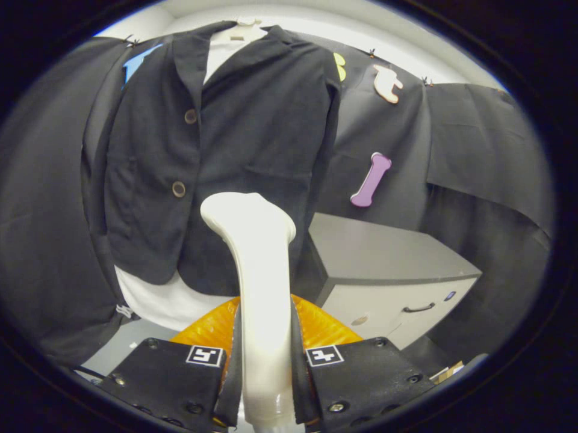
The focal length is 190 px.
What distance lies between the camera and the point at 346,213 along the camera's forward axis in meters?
0.887

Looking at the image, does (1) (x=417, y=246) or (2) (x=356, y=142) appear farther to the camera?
(2) (x=356, y=142)

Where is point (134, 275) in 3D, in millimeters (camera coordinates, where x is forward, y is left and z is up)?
(252, 277, -124)

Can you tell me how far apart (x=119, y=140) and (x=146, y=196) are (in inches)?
5.15

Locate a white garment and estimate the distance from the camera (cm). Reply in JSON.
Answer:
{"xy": [162, 304], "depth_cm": 28.8}

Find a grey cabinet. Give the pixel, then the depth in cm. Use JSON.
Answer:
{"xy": [391, 264], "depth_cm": 30.1}

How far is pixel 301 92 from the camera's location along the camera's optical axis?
0.829 feet

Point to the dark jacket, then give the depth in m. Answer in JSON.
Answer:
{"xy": [216, 150], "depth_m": 0.256}

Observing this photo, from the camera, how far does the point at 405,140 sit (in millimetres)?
774

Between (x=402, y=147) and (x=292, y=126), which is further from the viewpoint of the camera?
(x=402, y=147)

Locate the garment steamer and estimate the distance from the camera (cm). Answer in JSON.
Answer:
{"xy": [257, 253], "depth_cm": 12.8}

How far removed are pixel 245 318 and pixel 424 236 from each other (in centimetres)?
72.5

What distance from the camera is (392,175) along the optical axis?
833mm

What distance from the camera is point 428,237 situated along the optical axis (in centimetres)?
58.4

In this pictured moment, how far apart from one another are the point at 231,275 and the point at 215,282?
0.034 metres

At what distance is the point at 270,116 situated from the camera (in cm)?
25.7

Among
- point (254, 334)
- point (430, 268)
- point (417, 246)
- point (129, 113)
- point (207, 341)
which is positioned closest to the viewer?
point (207, 341)

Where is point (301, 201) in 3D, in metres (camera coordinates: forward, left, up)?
(0.312, -0.020, 0.027)

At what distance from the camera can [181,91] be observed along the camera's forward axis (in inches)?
8.18

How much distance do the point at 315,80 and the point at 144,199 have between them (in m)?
0.369

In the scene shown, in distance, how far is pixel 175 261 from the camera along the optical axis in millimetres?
269
